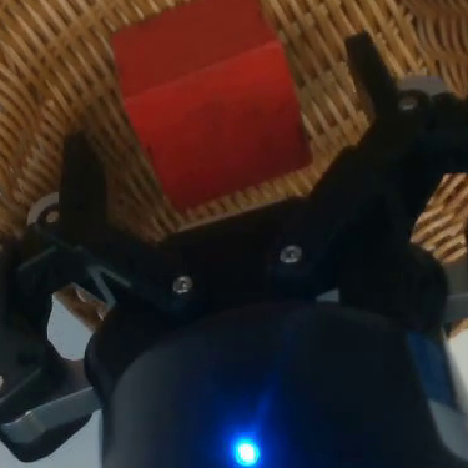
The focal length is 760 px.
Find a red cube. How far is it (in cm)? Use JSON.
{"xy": [211, 104], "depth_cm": 23.3}
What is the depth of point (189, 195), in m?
0.25
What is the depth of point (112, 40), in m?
0.27
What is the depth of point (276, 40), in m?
0.22
